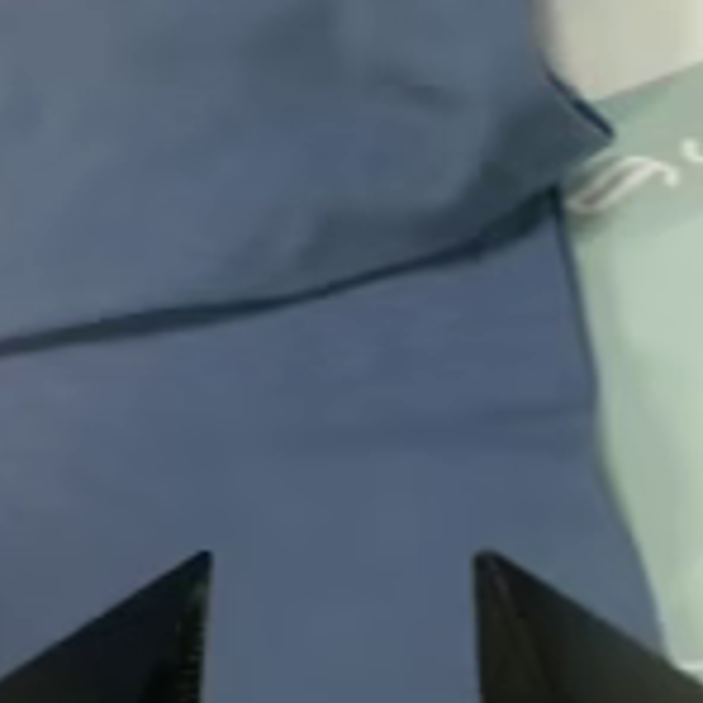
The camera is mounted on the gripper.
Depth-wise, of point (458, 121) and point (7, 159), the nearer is point (458, 121).
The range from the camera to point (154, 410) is 35 cm.
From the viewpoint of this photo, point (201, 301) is 33 cm away.
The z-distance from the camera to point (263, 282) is 31 cm.
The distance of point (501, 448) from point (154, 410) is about 12 cm.
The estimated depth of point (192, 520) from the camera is 35 cm.
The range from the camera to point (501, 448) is 29 cm.
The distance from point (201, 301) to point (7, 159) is 9 cm.
